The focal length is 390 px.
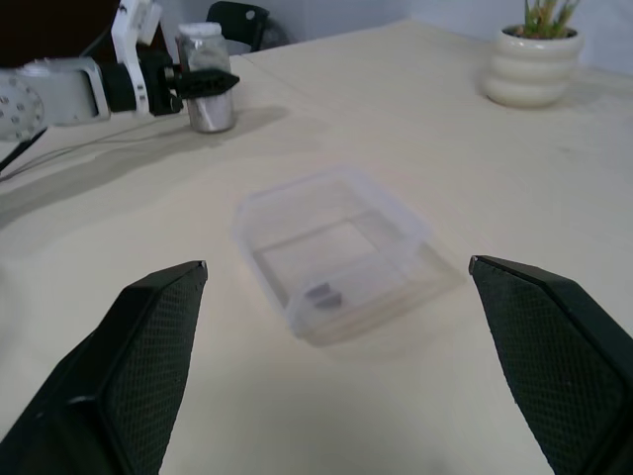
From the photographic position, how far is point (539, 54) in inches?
16.86

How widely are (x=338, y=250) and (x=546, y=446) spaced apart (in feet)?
0.750

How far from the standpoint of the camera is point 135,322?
6.5cm

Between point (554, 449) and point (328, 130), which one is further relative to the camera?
point (328, 130)

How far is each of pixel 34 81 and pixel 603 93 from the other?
0.641 meters

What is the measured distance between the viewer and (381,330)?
9.47 inches

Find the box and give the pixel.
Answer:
(297,190)

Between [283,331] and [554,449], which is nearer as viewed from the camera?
[554,449]

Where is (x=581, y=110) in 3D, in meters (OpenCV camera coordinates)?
(0.329, -0.153, 0.463)

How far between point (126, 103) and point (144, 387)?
1.239 ft

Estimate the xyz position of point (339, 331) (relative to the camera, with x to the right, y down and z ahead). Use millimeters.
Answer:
(18, 59, 242)

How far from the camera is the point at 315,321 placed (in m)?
0.247

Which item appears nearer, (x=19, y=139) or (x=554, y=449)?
(x=554, y=449)

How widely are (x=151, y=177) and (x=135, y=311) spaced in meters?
0.363

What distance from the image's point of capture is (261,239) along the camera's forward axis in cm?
30.9

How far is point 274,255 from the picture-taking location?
0.970ft

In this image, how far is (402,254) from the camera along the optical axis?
0.285 m

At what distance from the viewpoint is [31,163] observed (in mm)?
428
